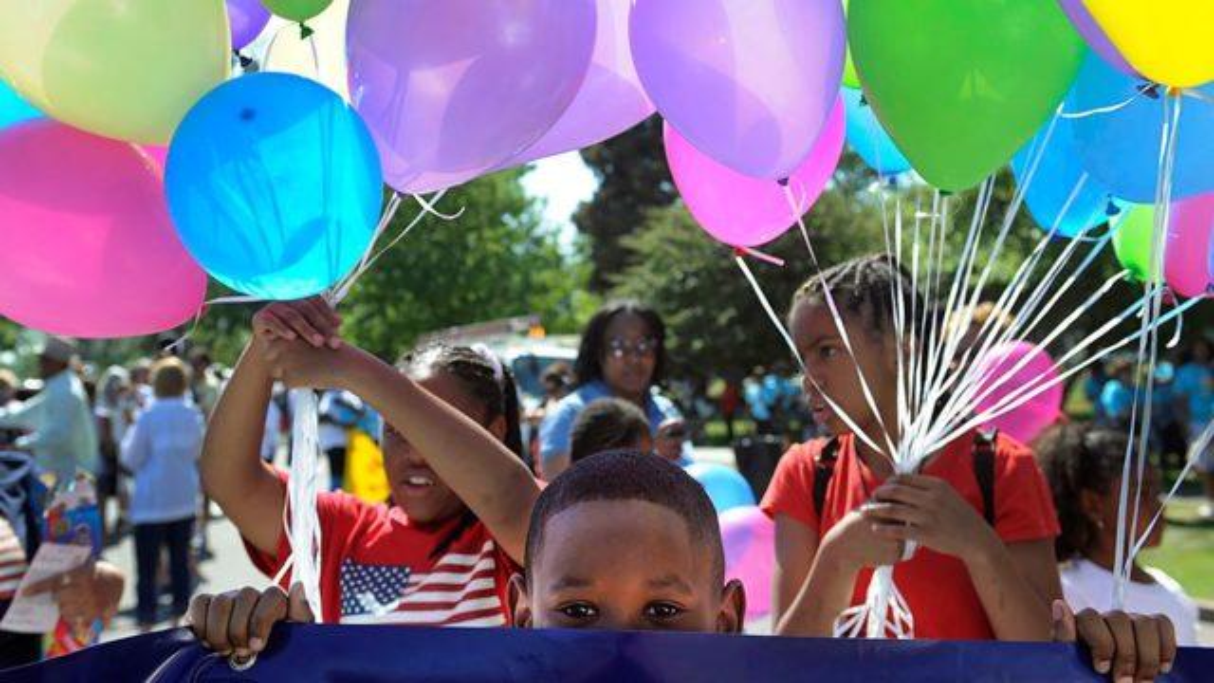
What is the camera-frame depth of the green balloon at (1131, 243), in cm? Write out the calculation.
Edges: (1141, 203), (1137, 280)
Actual size across the line of sight ≈ 19.7 cm
Size in pixels = sqrt((1141 - 1137)^2 + (280 - 203)^2) = 77 px
Focal length ≈ 1310 px
Distance from the camera = focal length * actual size / size in pixels = 1310 * 19.7 / 77 = 335.2 cm
